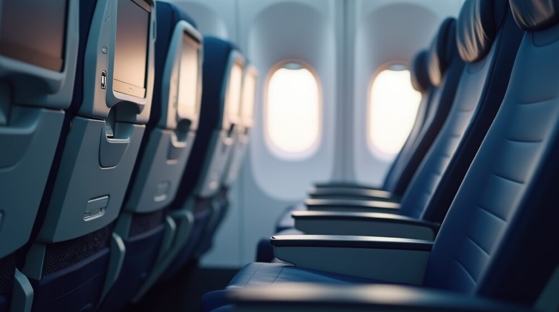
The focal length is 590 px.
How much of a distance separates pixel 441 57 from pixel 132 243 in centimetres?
172

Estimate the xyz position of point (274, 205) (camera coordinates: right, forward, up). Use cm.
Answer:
(-5, 535, -45)

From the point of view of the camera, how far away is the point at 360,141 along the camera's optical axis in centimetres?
538

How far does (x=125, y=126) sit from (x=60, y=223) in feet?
1.31

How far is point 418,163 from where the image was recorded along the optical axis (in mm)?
3051

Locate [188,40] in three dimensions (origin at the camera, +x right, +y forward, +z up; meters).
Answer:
(-0.35, 2.31, 0.45)

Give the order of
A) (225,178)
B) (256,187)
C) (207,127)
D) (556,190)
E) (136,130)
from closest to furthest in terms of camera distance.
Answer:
(556,190) → (136,130) → (207,127) → (225,178) → (256,187)

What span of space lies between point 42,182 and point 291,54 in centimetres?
440

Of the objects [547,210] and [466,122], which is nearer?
[547,210]

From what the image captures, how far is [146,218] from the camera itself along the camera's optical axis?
7.34 feet

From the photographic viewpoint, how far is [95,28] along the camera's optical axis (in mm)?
1345

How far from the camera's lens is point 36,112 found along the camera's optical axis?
1125 millimetres

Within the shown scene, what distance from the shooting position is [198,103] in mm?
2577

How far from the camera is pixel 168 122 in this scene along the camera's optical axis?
2.10 meters

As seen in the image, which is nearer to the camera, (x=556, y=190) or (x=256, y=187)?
(x=556, y=190)

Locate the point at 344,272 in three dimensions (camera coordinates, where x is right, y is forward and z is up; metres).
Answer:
(0.18, 1.62, -0.32)

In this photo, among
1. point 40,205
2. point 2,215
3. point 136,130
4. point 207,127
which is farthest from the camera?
point 207,127

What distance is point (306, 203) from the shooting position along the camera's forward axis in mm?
2719

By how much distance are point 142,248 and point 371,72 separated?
362 cm

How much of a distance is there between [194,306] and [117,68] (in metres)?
2.15

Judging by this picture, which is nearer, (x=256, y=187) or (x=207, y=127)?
(x=207, y=127)

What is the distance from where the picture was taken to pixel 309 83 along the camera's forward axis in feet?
18.1

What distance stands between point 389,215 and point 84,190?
1131 millimetres
